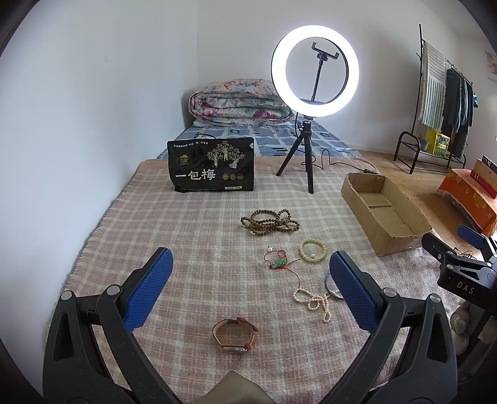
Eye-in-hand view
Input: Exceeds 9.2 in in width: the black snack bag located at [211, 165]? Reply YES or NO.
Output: NO
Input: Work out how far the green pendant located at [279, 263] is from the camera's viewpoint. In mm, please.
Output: About 329 mm
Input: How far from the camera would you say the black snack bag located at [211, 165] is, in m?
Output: About 0.502 m
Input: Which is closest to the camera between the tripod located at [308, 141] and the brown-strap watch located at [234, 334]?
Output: The brown-strap watch
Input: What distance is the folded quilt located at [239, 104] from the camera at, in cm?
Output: About 116.9 cm
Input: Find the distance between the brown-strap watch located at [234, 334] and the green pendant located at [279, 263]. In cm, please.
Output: About 15.1 cm
